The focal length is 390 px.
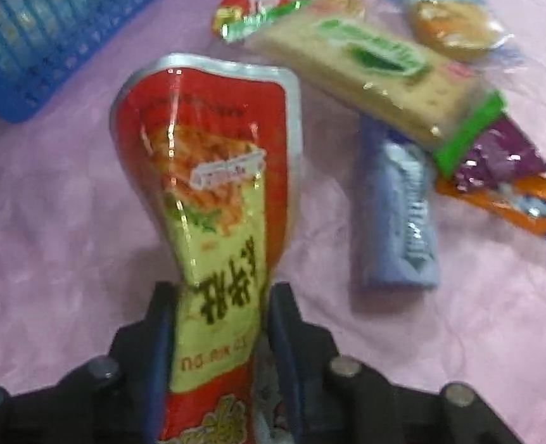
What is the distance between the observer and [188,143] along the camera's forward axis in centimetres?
10.3

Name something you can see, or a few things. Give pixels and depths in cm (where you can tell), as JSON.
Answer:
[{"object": "pale blue packet", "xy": [398, 221], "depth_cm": 13.3}, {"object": "green label", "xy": [379, 68], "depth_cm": 14.4}, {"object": "purple wrapper", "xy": [500, 154], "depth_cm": 13.9}, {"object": "clear blue-edged wrapper", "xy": [448, 17]}]

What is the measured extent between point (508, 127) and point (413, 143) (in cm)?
5.1

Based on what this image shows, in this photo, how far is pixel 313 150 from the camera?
0.169 metres

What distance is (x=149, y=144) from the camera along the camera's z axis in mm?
101

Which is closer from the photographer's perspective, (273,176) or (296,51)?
(273,176)

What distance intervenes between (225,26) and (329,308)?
6.01 inches

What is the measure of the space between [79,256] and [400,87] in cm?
15.2

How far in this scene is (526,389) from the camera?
12.2cm

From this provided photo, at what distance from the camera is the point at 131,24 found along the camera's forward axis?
0.216 m

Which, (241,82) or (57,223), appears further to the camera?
(57,223)

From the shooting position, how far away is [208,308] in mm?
93

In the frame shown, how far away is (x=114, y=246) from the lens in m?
0.157

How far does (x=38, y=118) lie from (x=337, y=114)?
6.59 inches

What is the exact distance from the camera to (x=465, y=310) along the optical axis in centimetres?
13.8

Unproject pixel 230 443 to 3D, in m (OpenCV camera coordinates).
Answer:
(-0.009, 0.059, 0.090)

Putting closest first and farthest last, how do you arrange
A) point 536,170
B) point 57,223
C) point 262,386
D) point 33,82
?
point 262,386 < point 536,170 < point 57,223 < point 33,82

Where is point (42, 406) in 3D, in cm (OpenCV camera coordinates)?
(-4.4, 3.8, 6.1)
